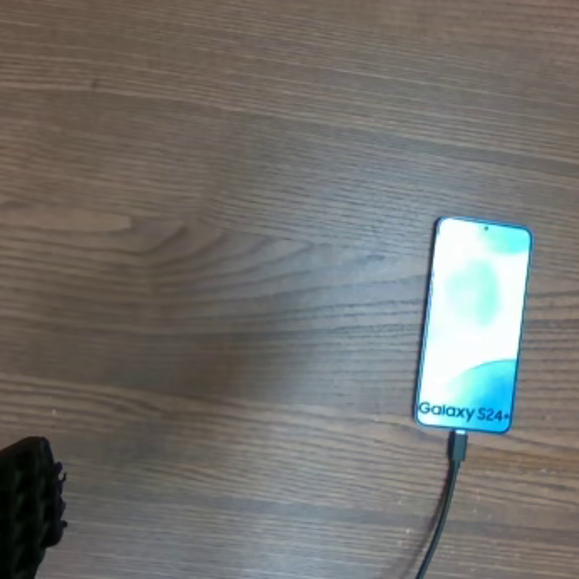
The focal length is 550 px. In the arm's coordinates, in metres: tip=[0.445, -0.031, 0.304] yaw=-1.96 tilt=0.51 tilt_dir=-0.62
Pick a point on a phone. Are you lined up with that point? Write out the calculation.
Phone: at (472, 334)
Where the gripper would land: (266, 341)
Error right in the picture: about 0.153 m
Error up in the picture: about 0.006 m
Picture right, in the arm's axes = (cos(yaw), sin(yaw)) = (cos(-1.96), sin(-1.96)) = (-0.379, -0.925)
Picture up, in the arm's axes = (-sin(yaw), cos(yaw)) = (0.925, -0.379)
Move = error right * picture right + error up * picture up = 0.153 * (-0.379, -0.925) + 0.006 * (0.925, -0.379) = (-0.052, -0.144) m
Goal = tip + move = (0.445, -0.031) + (-0.052, -0.144) = (0.393, -0.175) m
Distance to move = sqrt((-0.052)^2 + (-0.144)^2) = 0.153 m
Lined up (within 0.02 m)? 0.153 >= 0.02, so no
